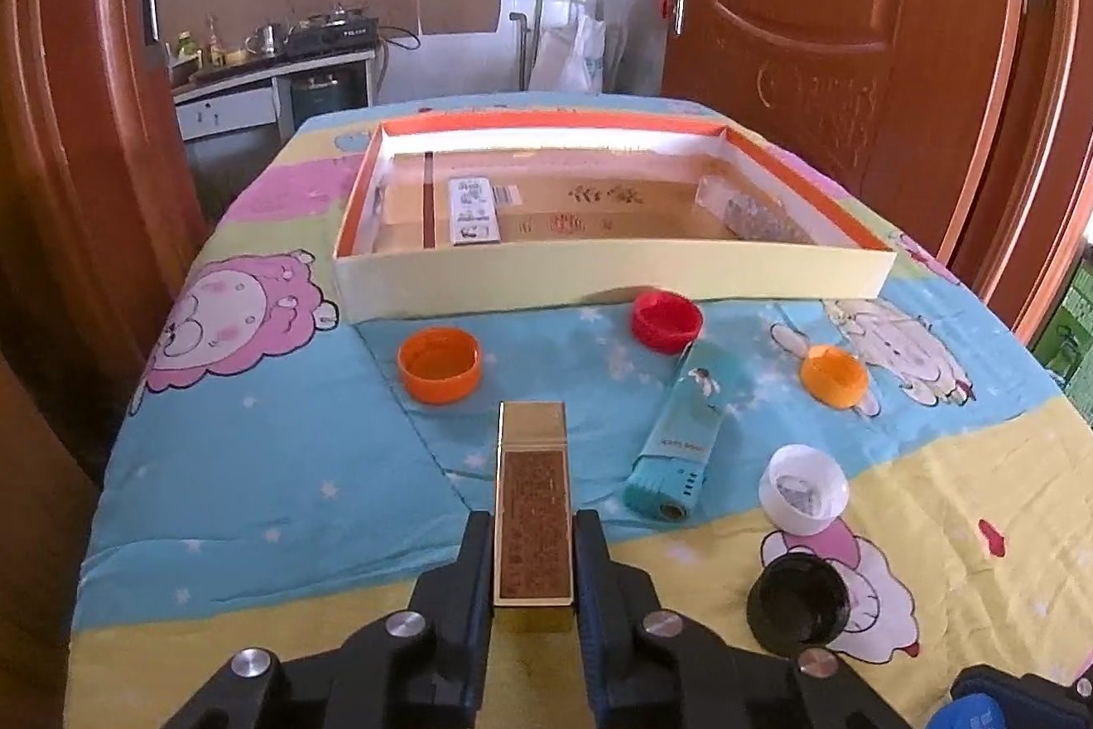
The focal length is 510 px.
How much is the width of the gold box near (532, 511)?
Roughly 1.8 centimetres.

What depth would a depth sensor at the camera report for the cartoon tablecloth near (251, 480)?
Estimated at 14.8 centimetres.

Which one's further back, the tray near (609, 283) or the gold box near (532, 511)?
The tray is deeper.

